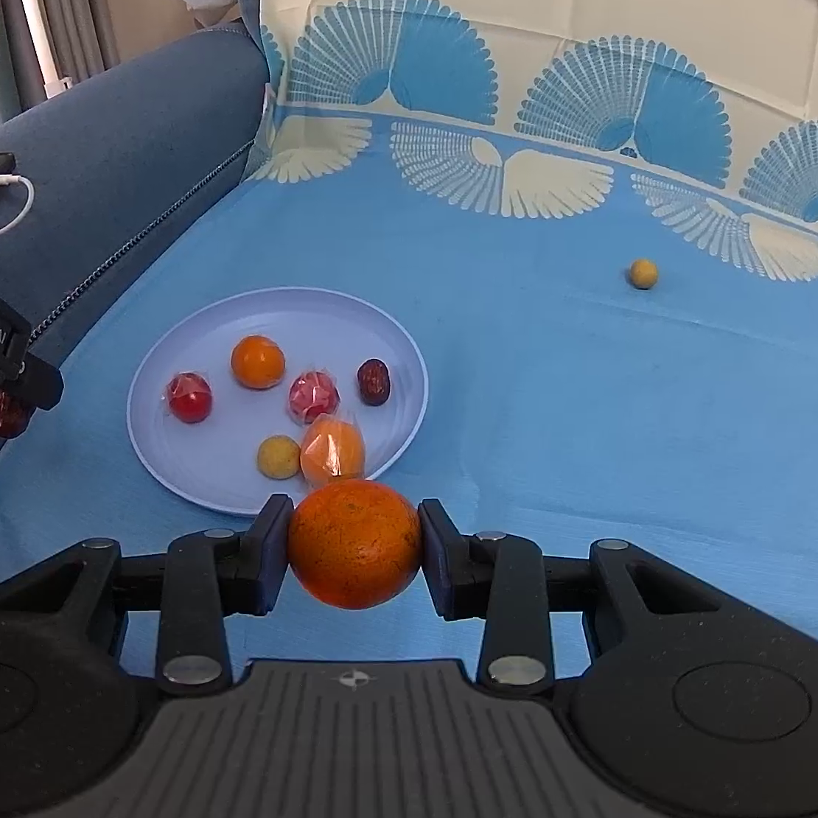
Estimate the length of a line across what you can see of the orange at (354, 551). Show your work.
Real span ≈ 3.1 cm
Edge pixels: (354, 479), (354, 609)
Span in the image = 609 - 479 = 130 px
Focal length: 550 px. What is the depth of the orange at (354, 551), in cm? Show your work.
Distance from the camera = focal length * real span / span in the image = 550 * 3.1 / 130 = 13.1 cm
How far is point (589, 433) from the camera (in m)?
0.350
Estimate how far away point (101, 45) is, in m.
0.881
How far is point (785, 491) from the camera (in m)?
0.297
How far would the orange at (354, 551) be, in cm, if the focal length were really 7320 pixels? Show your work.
Distance from the camera = focal length * real span / span in the image = 7320 * 3.1 / 130 = 174.6 cm
